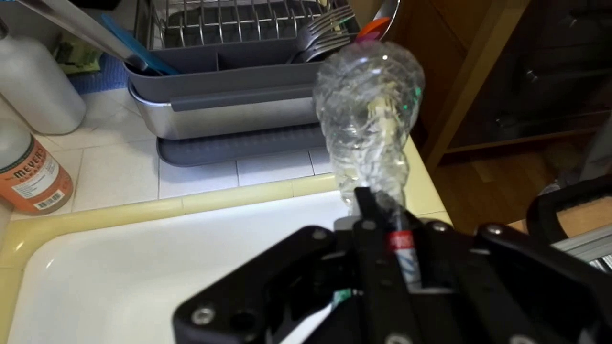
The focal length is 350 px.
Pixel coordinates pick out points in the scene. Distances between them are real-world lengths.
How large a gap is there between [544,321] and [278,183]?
0.430 meters

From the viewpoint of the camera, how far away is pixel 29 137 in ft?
1.342

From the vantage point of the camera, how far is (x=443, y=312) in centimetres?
8.8

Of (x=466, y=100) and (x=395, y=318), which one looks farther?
(x=466, y=100)

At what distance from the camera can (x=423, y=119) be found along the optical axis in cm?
154.8

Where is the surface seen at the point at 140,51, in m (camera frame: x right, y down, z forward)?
(-0.195, -0.141, 0.407)

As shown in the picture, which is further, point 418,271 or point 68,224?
point 68,224

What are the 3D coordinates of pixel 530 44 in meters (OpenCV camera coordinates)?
(0.678, -0.397, 1.075)

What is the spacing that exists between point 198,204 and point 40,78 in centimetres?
27.1

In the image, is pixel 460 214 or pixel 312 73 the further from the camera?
pixel 460 214

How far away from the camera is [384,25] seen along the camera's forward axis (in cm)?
42.5

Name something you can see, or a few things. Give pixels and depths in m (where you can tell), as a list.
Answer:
- soap bottle (37,174): 0.422 m
- crumpled clear bottle (368,103)

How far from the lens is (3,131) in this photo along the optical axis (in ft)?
1.271

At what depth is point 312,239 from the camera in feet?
0.383

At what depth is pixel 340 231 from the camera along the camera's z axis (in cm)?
13.3

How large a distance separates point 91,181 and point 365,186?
48.5 centimetres

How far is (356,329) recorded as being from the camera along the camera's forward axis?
3.24 inches

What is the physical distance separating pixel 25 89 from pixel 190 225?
0.284 m
